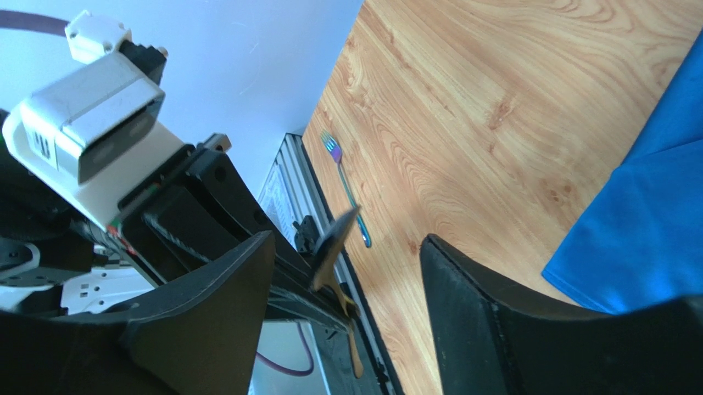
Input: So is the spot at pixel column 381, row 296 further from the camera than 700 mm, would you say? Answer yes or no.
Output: No.
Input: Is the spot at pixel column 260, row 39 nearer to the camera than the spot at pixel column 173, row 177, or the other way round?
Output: Of the spot at pixel column 173, row 177 and the spot at pixel column 260, row 39, the camera is closer to the spot at pixel column 173, row 177.
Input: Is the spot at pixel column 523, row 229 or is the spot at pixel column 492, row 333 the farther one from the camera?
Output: Measured from the camera, the farther of the spot at pixel column 523, row 229 and the spot at pixel column 492, row 333 is the spot at pixel column 523, row 229.
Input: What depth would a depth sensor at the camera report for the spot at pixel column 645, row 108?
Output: The camera sees the spot at pixel column 645, row 108 at a depth of 230 mm.
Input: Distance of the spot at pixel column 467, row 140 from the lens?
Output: From where the picture was taken, the spot at pixel column 467, row 140 is about 351 mm away.
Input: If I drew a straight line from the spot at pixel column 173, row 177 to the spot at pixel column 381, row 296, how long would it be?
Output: The real-world distance between the spot at pixel column 173, row 177 and the spot at pixel column 381, row 296 is approximately 331 mm.
